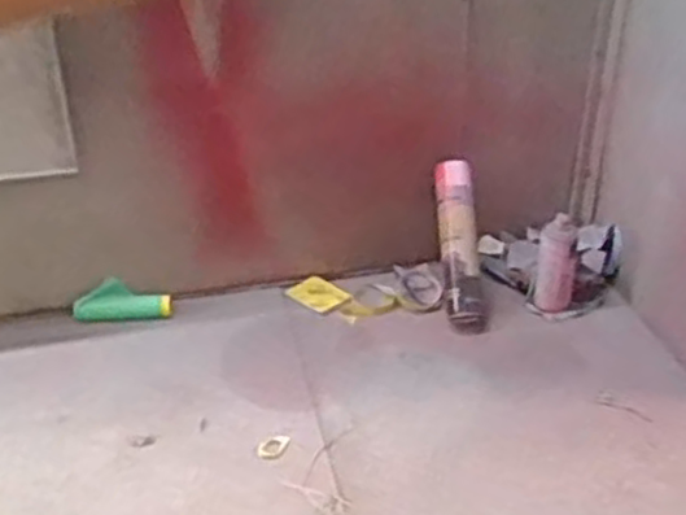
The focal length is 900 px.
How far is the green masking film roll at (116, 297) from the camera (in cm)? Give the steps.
Endpoints: (73, 302), (172, 302)
True size ≈ 16.9 cm
Size in pixels = 172 - 73 = 99 px
Distance = focal length · true size / size in pixels = 900 · 16.9 / 99 = 153.6 cm
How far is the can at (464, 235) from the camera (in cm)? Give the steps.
Endpoints: (448, 160), (469, 334)
True size ≈ 30.0 cm
Size in pixels = √((469 - 448)² + (334 - 160)²) = 175 px
Distance = focal length · true size / size in pixels = 900 · 30.0 / 175 = 154.3 cm
